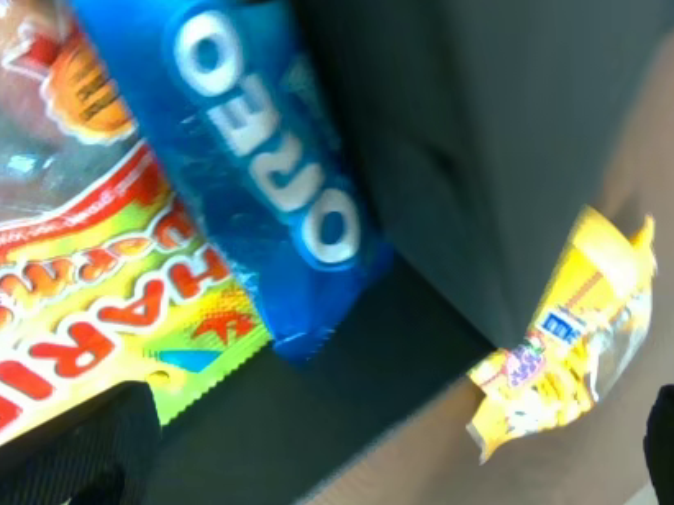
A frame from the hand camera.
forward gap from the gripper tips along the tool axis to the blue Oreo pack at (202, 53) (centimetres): 4.1
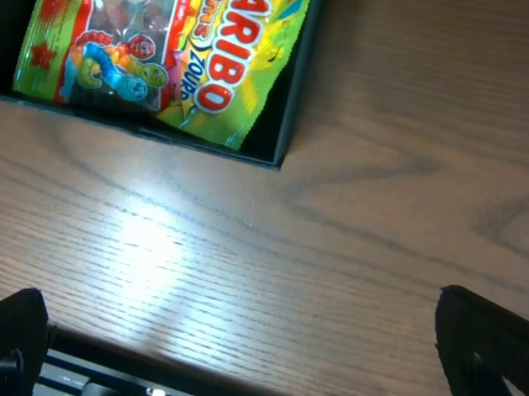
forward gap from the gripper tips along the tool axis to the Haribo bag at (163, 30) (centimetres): 21.0
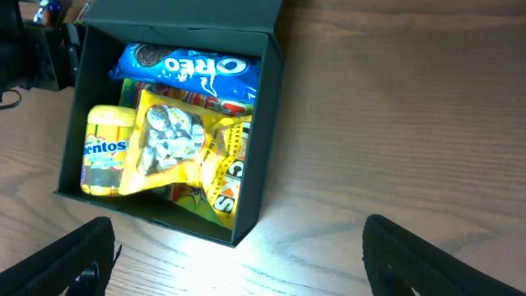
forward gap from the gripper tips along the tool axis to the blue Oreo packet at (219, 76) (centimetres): 21.8
